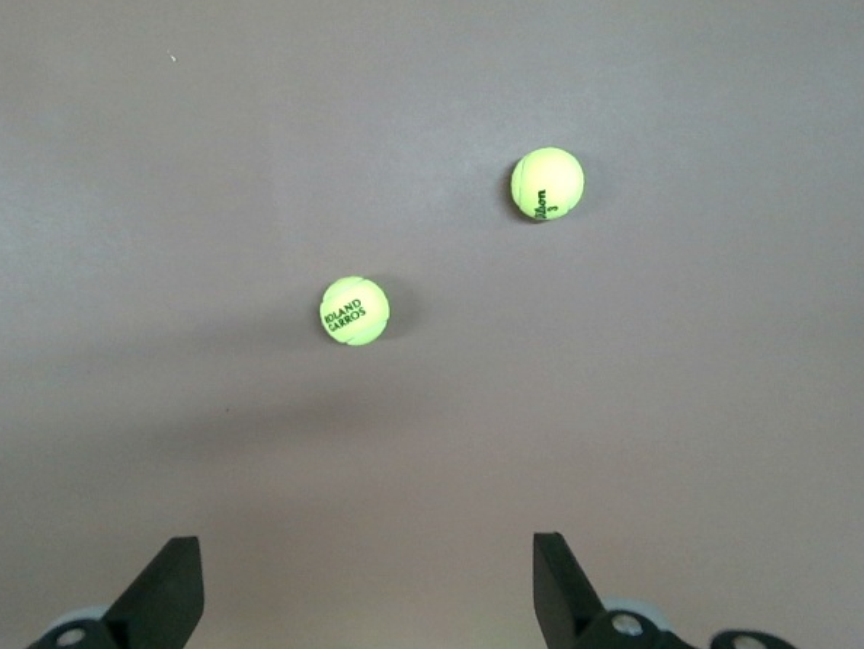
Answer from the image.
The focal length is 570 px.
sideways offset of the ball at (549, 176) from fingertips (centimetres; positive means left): -14.7
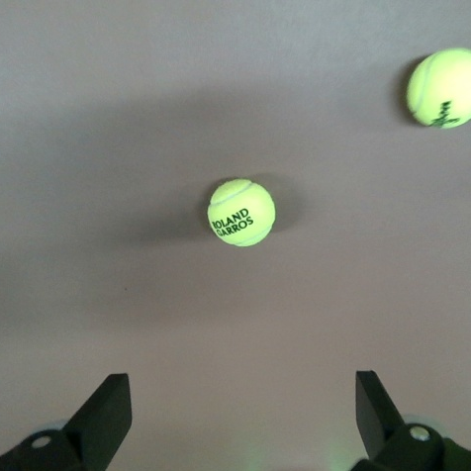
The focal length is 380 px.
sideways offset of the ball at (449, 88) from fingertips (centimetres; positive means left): -16.6
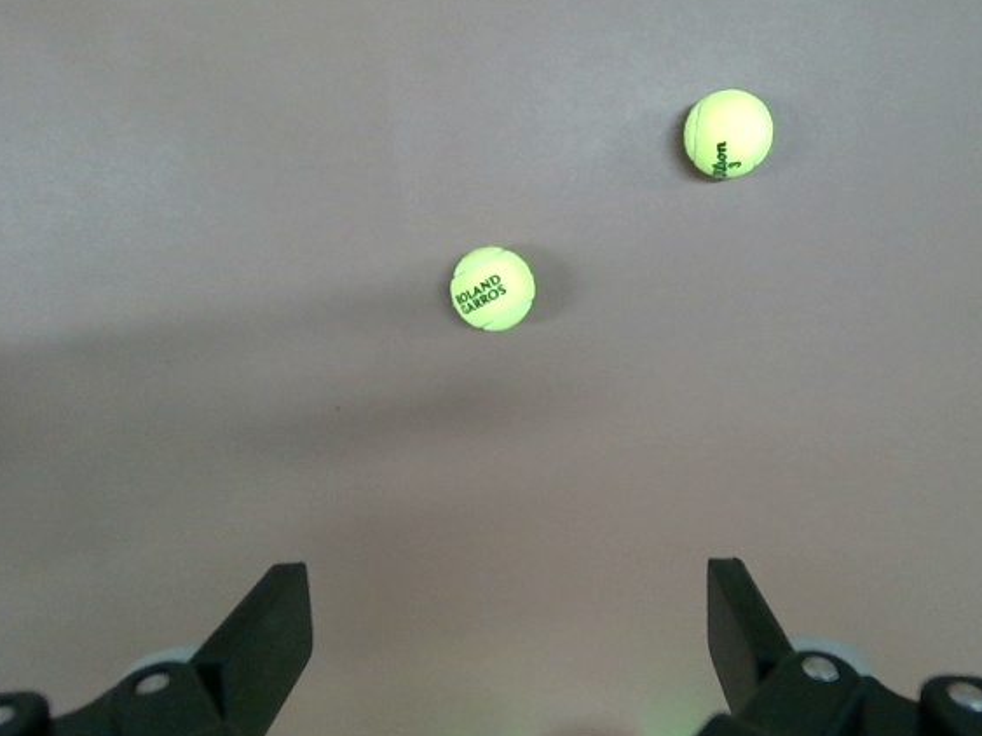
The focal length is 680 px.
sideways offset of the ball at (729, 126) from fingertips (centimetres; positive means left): -14.7
